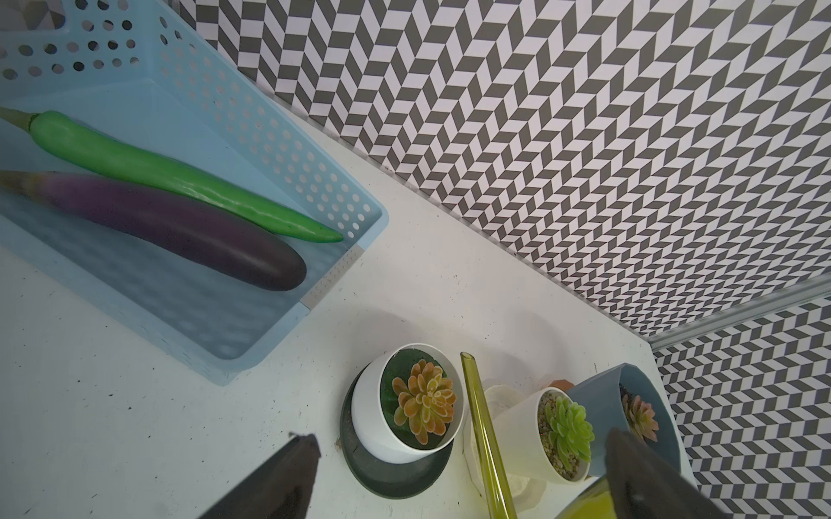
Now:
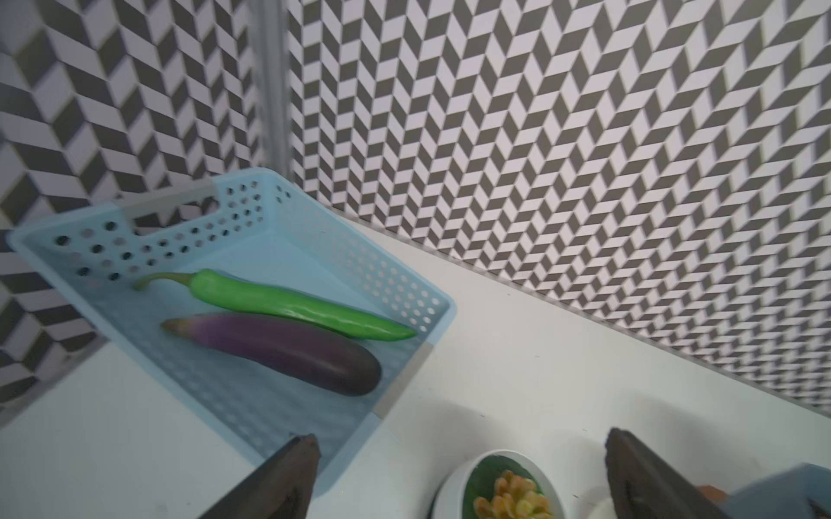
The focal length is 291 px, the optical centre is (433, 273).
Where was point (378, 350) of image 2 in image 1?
[302, 250]
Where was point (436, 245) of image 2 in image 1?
[369, 150]
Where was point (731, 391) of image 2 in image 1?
[591, 317]
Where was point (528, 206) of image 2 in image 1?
[468, 129]
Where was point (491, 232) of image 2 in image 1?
[428, 148]
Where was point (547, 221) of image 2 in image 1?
[483, 148]
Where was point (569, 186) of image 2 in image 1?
[509, 116]
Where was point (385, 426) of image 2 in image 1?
[307, 322]
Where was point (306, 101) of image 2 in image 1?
out of view
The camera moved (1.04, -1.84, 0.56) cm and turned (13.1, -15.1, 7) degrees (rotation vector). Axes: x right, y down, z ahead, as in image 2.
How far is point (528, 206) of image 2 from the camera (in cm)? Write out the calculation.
Match in image 1: (468, 129)
Lens distortion: small, but non-square pixels can throw off triangulation
Depth by eye ≈ 44.9 cm
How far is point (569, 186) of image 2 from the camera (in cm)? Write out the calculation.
Match in image 1: (509, 116)
Lens distortion: small, but non-square pixels can throw off triangulation
Depth by eye ≈ 42.1 cm
